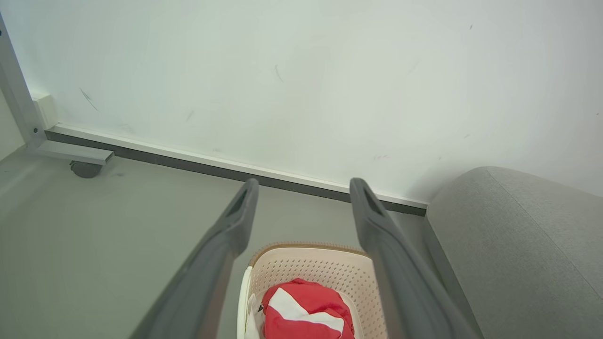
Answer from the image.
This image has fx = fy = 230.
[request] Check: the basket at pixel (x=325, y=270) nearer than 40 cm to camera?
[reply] no
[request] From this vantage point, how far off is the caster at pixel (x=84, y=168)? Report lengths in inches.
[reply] 21.9 in
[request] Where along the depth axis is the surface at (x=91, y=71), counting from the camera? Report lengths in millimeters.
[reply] 518 mm
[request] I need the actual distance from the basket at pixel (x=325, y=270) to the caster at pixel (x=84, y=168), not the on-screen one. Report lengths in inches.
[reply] 25.5 in
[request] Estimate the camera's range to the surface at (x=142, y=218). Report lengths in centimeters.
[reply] 54.3 cm
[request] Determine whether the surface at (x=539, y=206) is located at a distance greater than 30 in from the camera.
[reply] no
